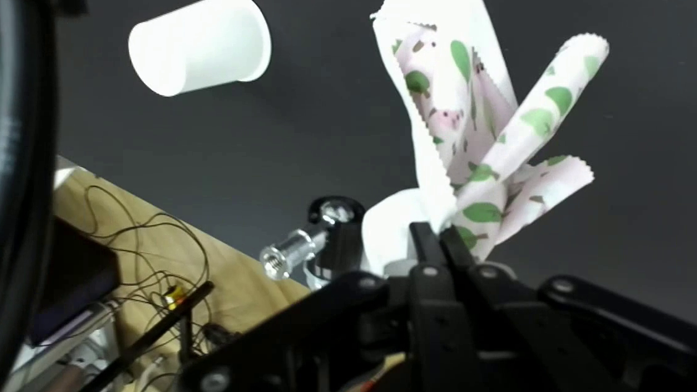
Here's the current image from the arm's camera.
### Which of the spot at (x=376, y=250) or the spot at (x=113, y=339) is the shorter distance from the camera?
the spot at (x=376, y=250)

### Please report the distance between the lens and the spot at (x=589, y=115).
36.2 cm

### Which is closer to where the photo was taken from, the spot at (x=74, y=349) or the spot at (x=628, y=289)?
the spot at (x=628, y=289)

